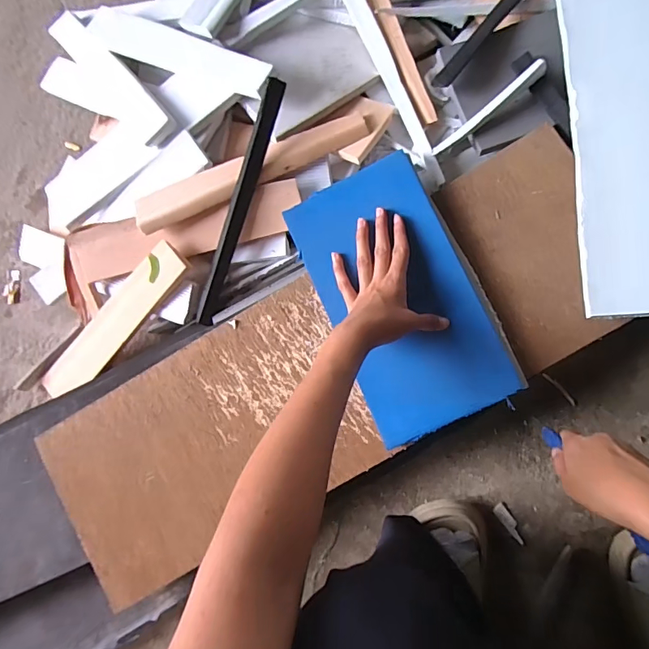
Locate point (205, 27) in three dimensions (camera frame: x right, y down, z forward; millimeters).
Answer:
(-140, -357, 565)

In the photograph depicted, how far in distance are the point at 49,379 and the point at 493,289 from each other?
1.938ft

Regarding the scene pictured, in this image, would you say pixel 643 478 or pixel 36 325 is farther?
pixel 36 325

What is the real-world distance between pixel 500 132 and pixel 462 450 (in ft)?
1.23

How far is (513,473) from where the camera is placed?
52.6cm

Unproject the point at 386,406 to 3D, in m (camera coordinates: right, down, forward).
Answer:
(0.067, 0.085, 0.471)

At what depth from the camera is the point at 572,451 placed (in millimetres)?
366

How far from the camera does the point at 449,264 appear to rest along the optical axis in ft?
1.54

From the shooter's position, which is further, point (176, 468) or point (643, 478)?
point (176, 468)

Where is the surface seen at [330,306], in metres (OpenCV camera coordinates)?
(0.009, -0.020, 0.493)

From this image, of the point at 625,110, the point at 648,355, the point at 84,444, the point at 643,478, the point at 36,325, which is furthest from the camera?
the point at 36,325

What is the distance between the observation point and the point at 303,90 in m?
0.56

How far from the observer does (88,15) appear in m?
0.66

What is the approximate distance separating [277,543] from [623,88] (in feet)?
1.73

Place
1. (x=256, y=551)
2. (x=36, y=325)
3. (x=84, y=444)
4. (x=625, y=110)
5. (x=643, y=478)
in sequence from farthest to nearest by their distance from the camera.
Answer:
(x=36, y=325), (x=84, y=444), (x=625, y=110), (x=643, y=478), (x=256, y=551)

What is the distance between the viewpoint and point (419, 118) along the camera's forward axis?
0.51 metres

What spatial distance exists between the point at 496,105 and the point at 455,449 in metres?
0.40

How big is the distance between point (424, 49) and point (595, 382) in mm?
446

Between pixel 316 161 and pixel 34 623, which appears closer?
pixel 316 161

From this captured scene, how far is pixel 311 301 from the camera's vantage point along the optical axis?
52.9 cm

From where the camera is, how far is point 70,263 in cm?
59.3

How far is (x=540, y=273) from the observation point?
463 mm

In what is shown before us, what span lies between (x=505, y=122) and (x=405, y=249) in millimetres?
201
